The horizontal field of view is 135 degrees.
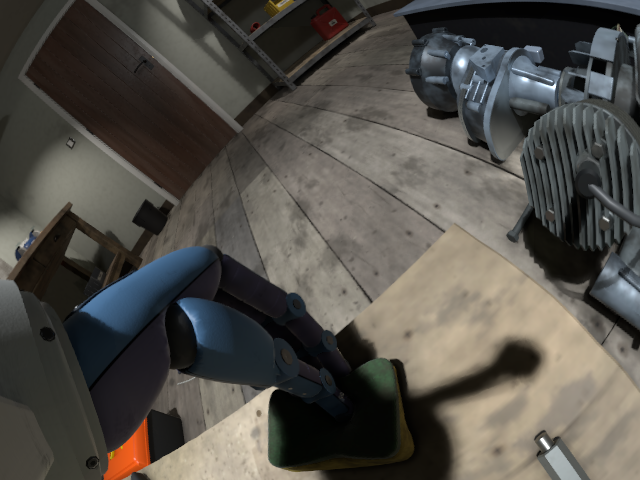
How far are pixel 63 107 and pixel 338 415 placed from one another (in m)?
2.67

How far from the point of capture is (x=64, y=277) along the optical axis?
169.9 centimetres

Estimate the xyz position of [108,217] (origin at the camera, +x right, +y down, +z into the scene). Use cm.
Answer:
(-200.5, -21.3, 203.4)

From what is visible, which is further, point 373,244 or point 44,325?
point 373,244

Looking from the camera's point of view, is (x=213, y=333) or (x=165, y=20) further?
(x=165, y=20)

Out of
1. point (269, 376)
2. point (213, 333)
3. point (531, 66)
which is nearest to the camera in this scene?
point (213, 333)

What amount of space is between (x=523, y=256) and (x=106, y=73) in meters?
2.59

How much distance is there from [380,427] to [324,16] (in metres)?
2.38

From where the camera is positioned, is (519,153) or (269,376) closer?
(269,376)

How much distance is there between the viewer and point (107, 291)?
0.216ft

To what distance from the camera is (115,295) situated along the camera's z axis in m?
0.06

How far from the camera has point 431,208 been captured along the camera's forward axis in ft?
1.67

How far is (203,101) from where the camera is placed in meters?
1.84

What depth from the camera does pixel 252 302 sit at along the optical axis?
0.14m

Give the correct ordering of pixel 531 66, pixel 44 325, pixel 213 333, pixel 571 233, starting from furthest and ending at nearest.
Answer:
pixel 531 66 → pixel 571 233 → pixel 213 333 → pixel 44 325

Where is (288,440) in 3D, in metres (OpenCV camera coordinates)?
(-0.020, 0.126, 0.139)

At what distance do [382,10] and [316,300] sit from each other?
2.59 metres

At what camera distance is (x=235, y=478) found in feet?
0.58

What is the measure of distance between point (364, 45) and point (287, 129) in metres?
0.85

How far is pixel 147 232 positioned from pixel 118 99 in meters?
1.27

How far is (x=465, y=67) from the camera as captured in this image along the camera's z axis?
432 mm

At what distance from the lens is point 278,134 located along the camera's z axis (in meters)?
1.36

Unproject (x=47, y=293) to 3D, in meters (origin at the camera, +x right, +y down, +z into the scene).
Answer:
(-2.281, 0.448, 1.429)
